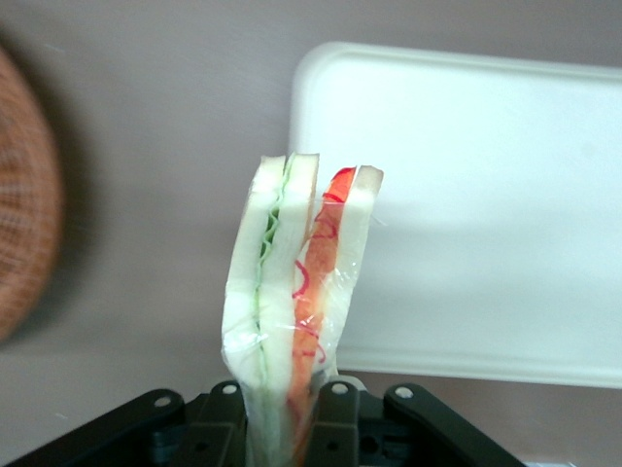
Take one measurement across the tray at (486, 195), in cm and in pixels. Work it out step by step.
True size ≈ 27.5 cm
Edge pixels: (447, 376), (469, 56)
Size in pixels = √((469 - 447)² + (376 - 56)²) = 321 px
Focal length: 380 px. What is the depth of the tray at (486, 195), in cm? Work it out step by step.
Depth = focal length × true size / size in pixels = 380 × 27.5 / 321 = 32.6 cm
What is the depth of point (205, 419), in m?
0.100
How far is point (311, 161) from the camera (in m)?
0.139
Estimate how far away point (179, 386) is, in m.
0.352
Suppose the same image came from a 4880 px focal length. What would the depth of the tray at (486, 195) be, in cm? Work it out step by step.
Depth = focal length × true size / size in pixels = 4880 × 27.5 / 321 = 418.1 cm
